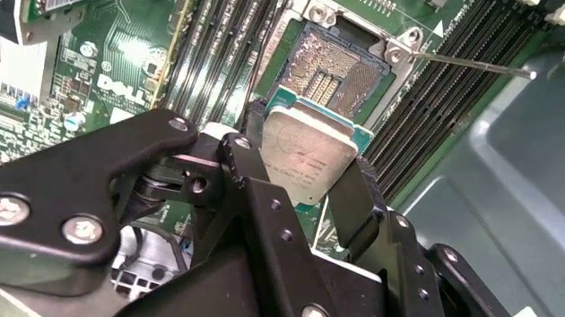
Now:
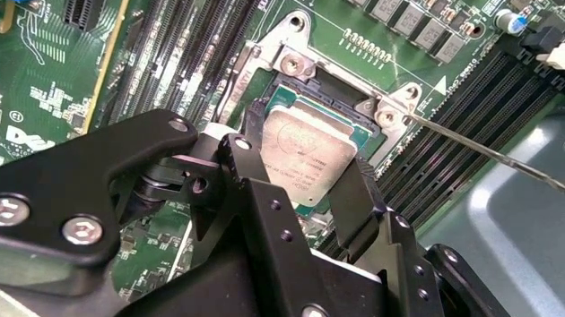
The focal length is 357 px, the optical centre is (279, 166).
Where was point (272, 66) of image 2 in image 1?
[302, 16]
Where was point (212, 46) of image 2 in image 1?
[255, 2]
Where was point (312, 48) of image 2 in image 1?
[333, 1]
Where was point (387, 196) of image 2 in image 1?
[399, 130]
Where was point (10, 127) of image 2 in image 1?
[101, 75]
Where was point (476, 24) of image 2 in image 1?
out of view
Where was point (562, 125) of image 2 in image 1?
[546, 61]
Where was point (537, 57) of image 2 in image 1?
out of view
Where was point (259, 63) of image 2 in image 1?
[292, 14]
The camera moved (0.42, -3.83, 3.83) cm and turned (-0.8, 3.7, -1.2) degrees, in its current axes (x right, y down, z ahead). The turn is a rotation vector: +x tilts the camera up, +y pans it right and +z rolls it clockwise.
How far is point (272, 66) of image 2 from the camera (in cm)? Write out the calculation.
Same point in image 1: (302, 16)
Lens distortion: small
Corrected for the turn = (302, 16) rotated by (0.8, -3.7, 1.2) degrees = (282, 11)
Parallax in y = 11 - 66 = -55 px
Pixels from centre = 11 - 166 = -155 px
Depth = (focal length * move down - pixels from centre * move ahead) / parallax = (357 * (-3.83) - (-155) * 3.83) / (-55) = (-1367.31 - (-593.65)) / (-55) = -773.66 / (-55) = 14.1 cm
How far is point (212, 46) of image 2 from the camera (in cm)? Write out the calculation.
Same point in image 1: (255, 2)
Lens distortion: small
Corrected for the turn = (255, 2) rotated by (0.8, -3.7, 1.2) degrees = (235, -6)
Parallax in y = -6 - 46 = -52 px
Pixels from centre = -6 - 166 = -172 px
Depth = (focal length * move down - pixels from centre * move ahead) / parallax = (357 * (-3.83) - (-172) * 3.83) / (-52) = (-1367.31 - (-658.76)) / (-52) = -708.55 / (-52) = 13.6 cm
